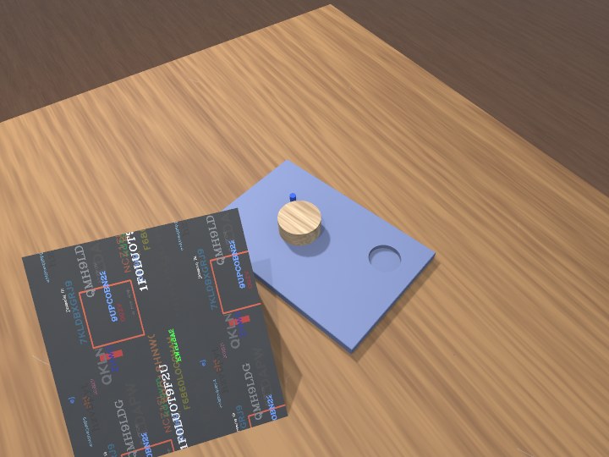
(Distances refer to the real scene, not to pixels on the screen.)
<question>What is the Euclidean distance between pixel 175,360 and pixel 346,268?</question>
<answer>0.172m</answer>
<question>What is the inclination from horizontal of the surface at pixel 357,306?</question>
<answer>0 deg</answer>
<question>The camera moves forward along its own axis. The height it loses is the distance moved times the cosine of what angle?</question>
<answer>38 deg</answer>
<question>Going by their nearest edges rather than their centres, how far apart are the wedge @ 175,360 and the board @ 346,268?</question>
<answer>0.004m</answer>
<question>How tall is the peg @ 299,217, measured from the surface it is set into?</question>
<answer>0.018m</answer>
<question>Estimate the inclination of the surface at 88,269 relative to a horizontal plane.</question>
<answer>39 deg</answer>
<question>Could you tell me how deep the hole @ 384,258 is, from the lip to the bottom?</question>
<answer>0.005m</answer>
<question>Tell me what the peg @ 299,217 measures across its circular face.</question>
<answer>0.042m</answer>
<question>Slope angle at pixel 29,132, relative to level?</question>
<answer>0 deg</answer>
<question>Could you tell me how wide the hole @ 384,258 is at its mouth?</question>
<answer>0.031m</answer>
